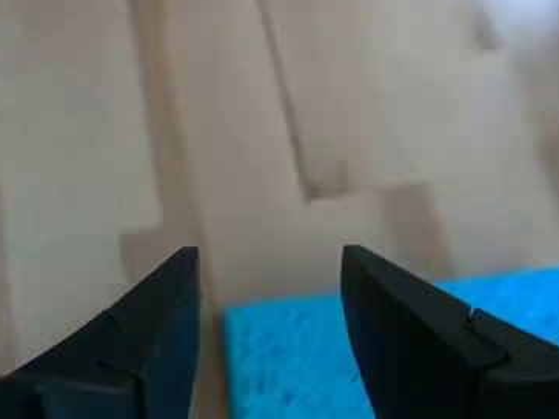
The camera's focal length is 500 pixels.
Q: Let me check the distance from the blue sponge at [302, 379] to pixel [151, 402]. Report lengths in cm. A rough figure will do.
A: That's roughly 9 cm.
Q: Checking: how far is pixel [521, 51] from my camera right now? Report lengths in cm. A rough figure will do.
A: Roughly 19 cm from the viewpoint.
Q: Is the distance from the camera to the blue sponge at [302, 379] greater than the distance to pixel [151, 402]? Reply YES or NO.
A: YES
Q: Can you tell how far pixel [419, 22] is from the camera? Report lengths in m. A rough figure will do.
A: It's 0.18 m away.
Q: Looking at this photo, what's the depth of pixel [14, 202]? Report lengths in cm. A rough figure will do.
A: About 14 cm from the camera.
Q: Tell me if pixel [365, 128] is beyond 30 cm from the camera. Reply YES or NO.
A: NO
